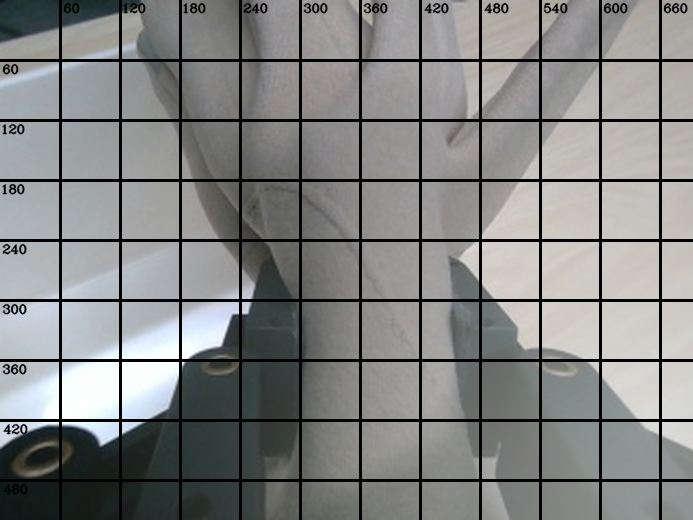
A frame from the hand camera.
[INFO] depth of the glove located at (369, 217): 85 mm
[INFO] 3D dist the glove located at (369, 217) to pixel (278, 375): 32 mm
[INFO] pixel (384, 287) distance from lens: 81 mm
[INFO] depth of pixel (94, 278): 286 mm
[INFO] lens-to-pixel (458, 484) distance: 73 mm
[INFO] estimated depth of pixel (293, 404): 80 mm
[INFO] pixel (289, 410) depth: 80 mm
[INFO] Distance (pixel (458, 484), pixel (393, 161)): 57 mm
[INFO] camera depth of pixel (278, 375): 79 mm
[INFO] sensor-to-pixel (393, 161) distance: 90 mm
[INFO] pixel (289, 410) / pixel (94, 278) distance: 255 mm
